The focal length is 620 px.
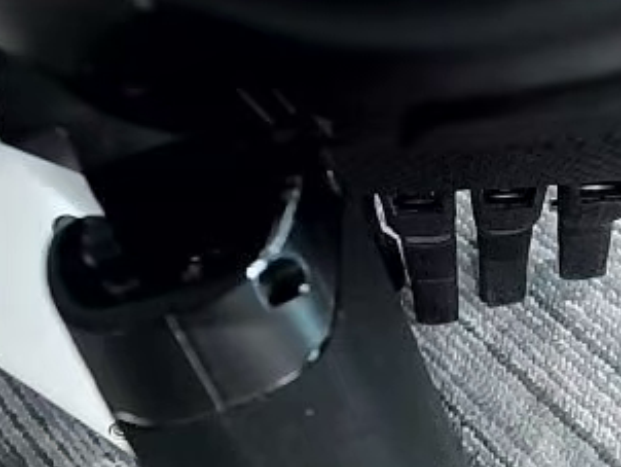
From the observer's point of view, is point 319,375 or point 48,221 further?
point 48,221

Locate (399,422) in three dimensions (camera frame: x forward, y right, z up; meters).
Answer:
(0.071, 0.010, -0.022)

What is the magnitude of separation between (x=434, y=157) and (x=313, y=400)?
0.092ft

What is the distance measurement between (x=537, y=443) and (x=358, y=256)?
0.14 m

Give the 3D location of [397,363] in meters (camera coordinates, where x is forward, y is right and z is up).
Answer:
(0.074, 0.010, -0.015)

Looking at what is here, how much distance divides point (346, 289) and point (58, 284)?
0.095 feet

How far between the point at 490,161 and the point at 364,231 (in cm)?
1.7

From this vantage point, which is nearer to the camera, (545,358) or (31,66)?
(31,66)

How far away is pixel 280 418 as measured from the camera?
6.5cm

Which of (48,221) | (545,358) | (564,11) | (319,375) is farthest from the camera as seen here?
(545,358)

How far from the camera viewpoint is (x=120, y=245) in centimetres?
7.1

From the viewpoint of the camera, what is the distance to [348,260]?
0.227 feet

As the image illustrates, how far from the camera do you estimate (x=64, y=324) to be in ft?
0.22

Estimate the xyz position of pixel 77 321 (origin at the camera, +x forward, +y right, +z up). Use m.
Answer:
(0.067, -0.023, -0.009)

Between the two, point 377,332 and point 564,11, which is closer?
point 564,11

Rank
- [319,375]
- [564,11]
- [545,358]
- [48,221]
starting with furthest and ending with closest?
[545,358], [48,221], [319,375], [564,11]

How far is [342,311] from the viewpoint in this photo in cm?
6.8

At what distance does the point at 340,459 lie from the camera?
0.218ft

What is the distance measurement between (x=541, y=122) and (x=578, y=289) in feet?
0.51

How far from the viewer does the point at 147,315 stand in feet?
0.21

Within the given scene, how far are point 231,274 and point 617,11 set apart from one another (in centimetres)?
4.0

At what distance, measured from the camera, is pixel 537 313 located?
19.4cm

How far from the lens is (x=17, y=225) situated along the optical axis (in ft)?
0.46
